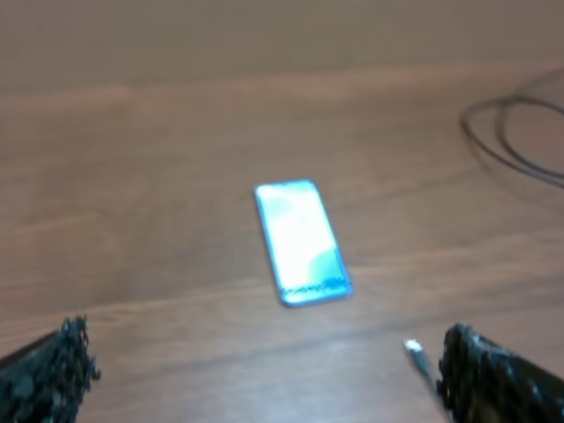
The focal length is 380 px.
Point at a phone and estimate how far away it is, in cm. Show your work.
Location: (311, 277)
Edges: (267, 249), (332, 233)
Apparent size = √((332 - 267)² + (249 - 233)²) = 67 px
Actual size ≈ 7.8 cm
Distance from the camera = focal length × actual size / apparent size = 380 × 7.8 / 67 = 44.2 cm
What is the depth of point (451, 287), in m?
0.42
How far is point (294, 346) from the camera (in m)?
0.37
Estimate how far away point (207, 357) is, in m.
0.36
